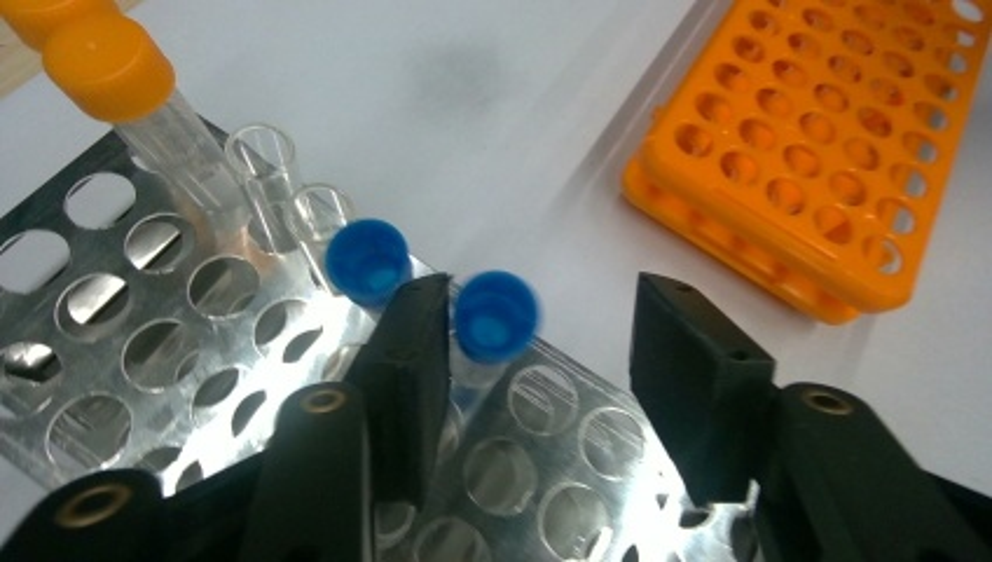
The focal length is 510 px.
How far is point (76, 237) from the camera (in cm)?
14.3
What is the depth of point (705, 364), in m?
0.08
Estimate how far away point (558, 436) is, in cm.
14.1
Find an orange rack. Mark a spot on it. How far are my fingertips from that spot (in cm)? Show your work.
Where the fingertips would meet: at (539, 315), depth ≈ 11.4 cm
Orange rack: at (789, 165), depth ≈ 22.4 cm
Ahead = object depth − fingertip depth = 22.4 − 11.4 = 11.0 cm
Right of the fingertips ≈ 12.0 cm
Down from the fingertips ≈ -5.9 cm
Distance = √(ahead² + right² + down²) = √(11.0² + 12.0² + (-5.9)²) = 17.3 cm
